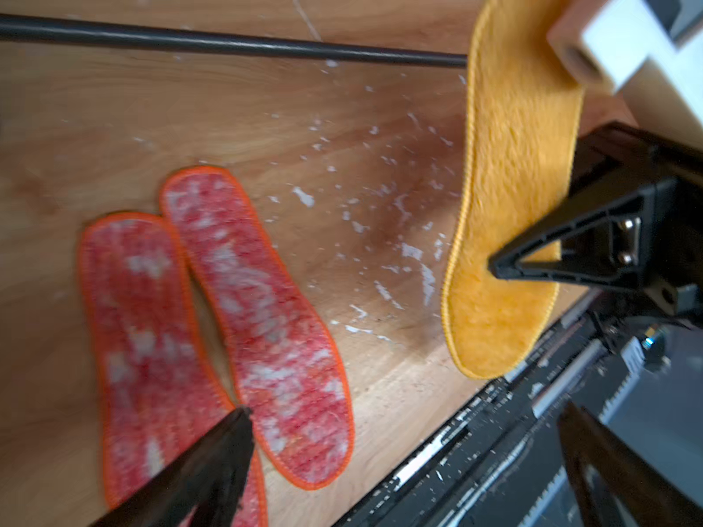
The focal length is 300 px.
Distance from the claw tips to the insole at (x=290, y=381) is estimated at 15 centimetres.
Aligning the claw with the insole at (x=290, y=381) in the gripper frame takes 8 centimetres to the left and 9 centimetres down.
